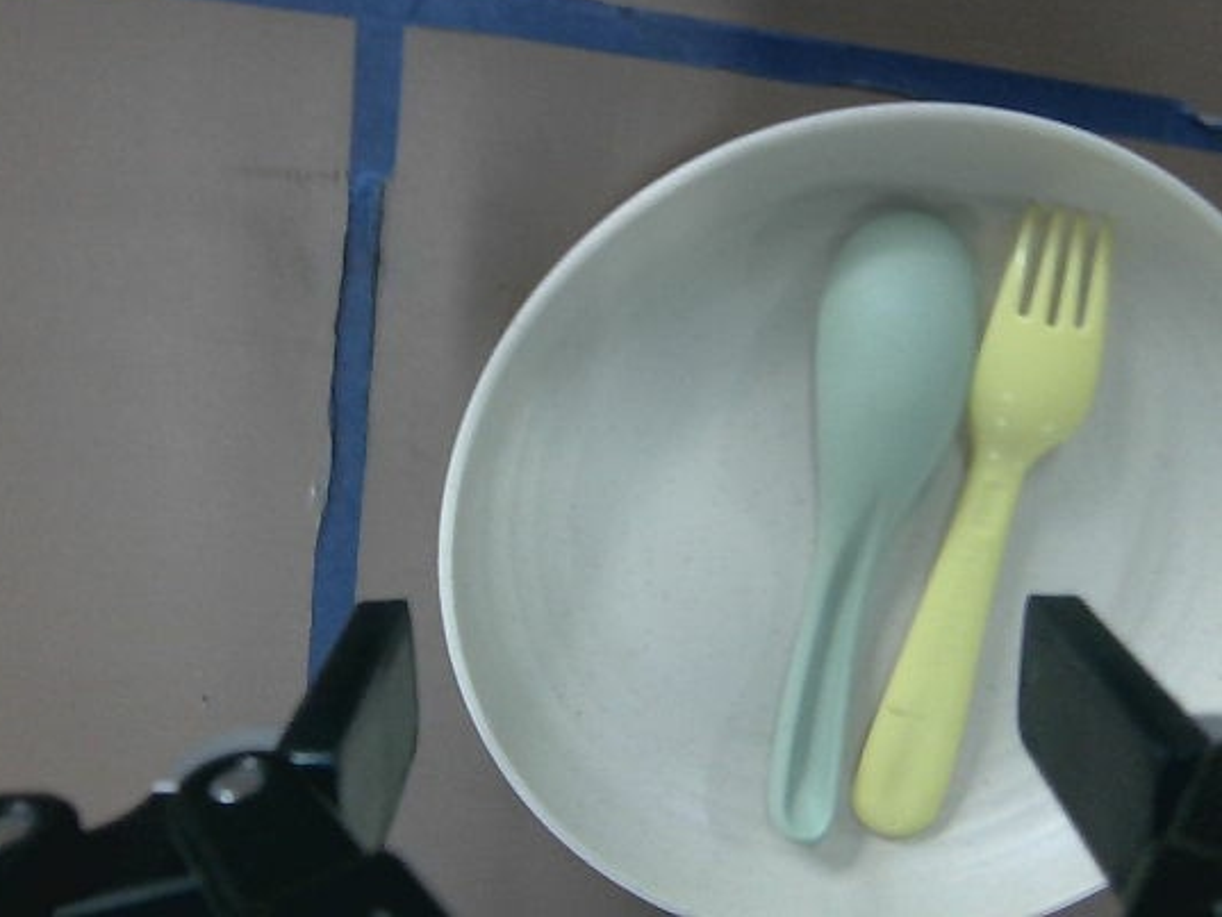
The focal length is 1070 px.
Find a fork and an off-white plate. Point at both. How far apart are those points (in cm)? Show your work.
Fork: at (1038, 365), depth ≈ 22.8 cm
Off-white plate: at (629, 524), depth ≈ 25.6 cm
Offset across the image ≈ 9.6 cm
Depth offset = 25.6 − 22.8 = 2.8 cm
Total distance = √(offset across the image² + depth offset²) = √(9.6² + 2.8²) = 10.0 cm
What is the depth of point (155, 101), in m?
0.22
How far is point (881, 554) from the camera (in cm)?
25.8
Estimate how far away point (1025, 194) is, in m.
0.24
